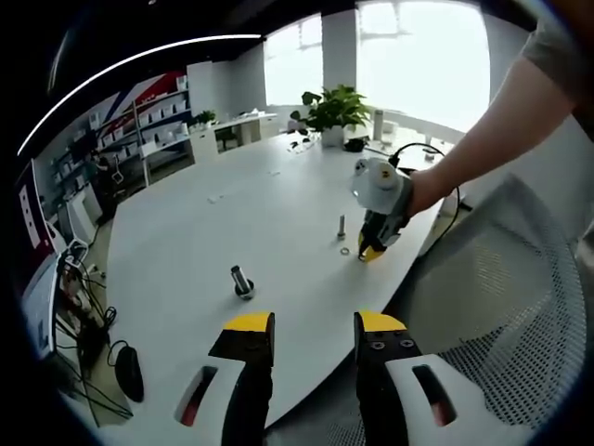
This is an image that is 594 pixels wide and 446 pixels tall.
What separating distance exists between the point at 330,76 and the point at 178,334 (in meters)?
3.370

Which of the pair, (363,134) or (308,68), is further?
(308,68)

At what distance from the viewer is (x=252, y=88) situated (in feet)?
13.033

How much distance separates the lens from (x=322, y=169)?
762mm

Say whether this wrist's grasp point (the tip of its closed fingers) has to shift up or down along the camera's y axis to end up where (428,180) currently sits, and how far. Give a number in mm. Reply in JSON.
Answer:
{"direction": "up", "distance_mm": 119}

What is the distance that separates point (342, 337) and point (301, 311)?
81mm

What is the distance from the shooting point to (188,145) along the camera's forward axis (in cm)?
260.6

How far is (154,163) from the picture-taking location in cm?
366.9

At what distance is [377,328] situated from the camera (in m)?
0.086

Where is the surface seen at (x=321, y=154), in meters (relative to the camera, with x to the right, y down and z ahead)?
(0.054, -0.350, 0.921)

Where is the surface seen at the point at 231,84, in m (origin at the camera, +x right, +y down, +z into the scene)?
(-2.330, -4.186, 4.348)

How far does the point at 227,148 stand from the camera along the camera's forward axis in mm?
3847

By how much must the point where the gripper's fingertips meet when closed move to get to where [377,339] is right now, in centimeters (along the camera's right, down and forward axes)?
(3.4, 0.2, -4.7)

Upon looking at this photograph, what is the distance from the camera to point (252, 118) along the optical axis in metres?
2.808

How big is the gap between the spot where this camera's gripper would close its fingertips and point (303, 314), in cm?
19.5

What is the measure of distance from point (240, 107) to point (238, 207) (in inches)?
216.82

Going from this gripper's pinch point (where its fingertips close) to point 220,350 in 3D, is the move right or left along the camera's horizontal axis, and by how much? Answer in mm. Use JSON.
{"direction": "left", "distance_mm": 35}

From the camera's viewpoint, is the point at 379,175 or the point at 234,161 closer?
the point at 379,175

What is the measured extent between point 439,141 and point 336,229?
1642mm

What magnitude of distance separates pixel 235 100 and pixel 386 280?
617.1 cm

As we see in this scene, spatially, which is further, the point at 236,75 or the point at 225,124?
the point at 236,75

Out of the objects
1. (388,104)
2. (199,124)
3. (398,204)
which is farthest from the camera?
(199,124)

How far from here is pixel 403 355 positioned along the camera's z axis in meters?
0.063

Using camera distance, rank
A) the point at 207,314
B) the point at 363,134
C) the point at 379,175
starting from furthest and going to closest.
the point at 363,134 > the point at 207,314 > the point at 379,175

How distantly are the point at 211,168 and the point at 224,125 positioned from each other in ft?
7.834

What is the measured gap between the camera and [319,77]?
278.4 centimetres

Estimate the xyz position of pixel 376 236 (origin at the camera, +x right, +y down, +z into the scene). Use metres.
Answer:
(0.117, 0.018, 0.336)
